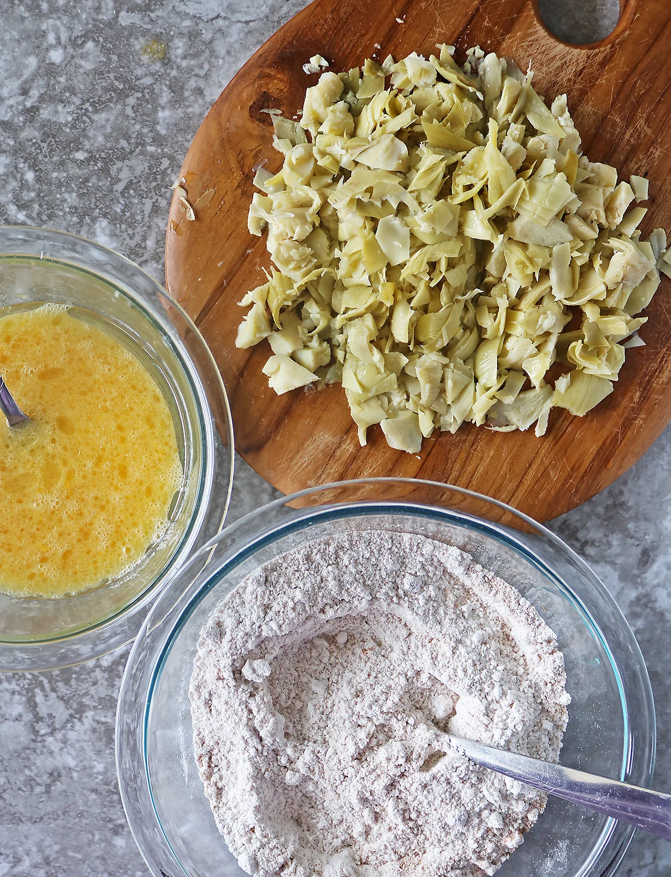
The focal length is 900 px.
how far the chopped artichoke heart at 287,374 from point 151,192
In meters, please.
about 0.118 m
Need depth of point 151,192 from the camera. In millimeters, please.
about 440 mm
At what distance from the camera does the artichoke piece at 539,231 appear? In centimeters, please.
about 38.9 cm
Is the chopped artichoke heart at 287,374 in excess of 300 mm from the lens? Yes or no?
yes
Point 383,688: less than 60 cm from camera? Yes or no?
yes
